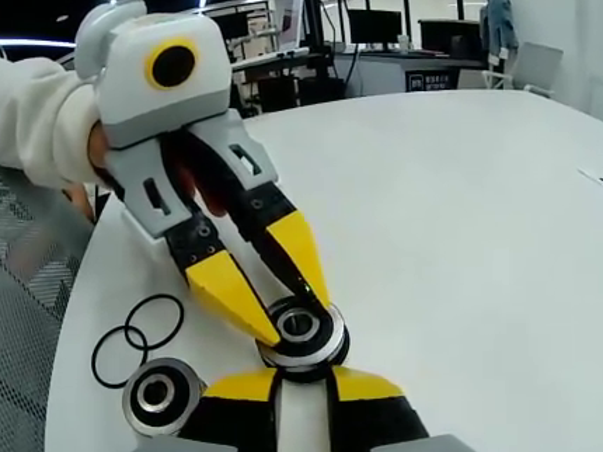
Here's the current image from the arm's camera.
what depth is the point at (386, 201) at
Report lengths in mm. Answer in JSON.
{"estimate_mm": 238}
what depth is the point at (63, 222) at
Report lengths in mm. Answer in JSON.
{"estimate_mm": 241}
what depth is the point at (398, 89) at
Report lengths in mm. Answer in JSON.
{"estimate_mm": 1869}
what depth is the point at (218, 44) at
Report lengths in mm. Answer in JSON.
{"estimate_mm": 113}
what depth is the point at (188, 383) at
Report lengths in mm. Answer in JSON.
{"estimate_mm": 107}
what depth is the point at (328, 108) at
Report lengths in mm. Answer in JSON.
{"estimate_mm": 526}
